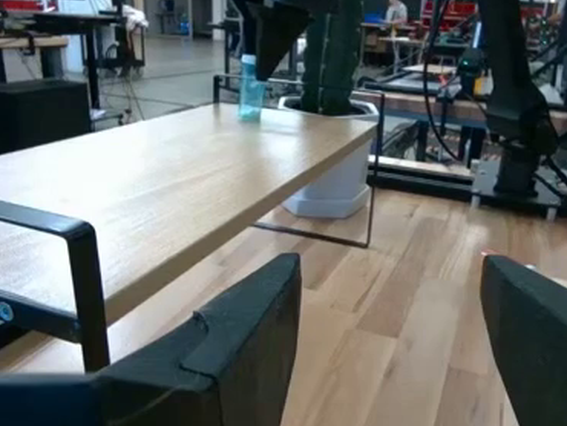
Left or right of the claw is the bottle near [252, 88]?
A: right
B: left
B: left
